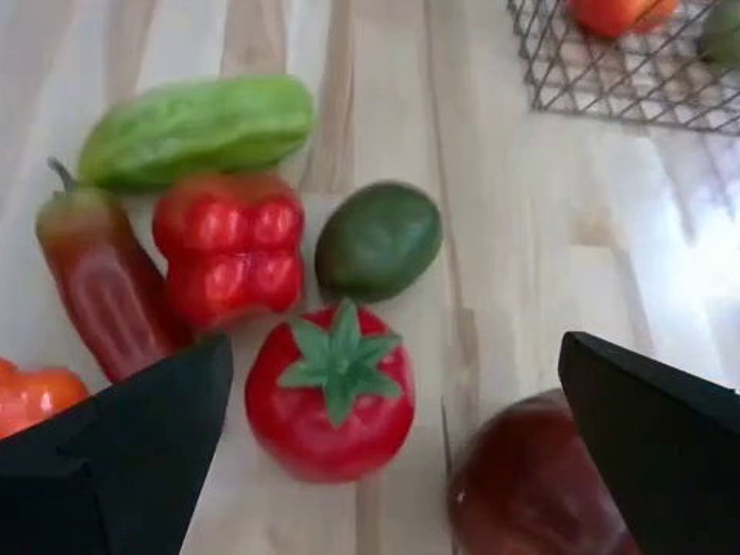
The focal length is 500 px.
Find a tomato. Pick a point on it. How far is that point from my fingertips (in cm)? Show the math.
Where the fingertips would meet: at (410, 359), depth ≈ 10.9 cm
Tomato: at (330, 392), depth ≈ 17.4 cm
Forward = object depth - fingertip depth = 17.4 - 10.9 = 6.5 cm
Right of the fingertips ≈ -2.1 cm
Down from the fingertips ≈ 2.2 cm
Straight-line distance = sqrt(forward^2 + right^2 + down^2) = sqrt(6.5^2 + (-2.1)^2 + 2.2^2) = 7.2 cm
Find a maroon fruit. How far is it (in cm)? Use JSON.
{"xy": [534, 478], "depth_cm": 17.5}
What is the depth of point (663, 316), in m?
0.297
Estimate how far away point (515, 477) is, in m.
0.178
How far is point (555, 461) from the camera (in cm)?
17.7
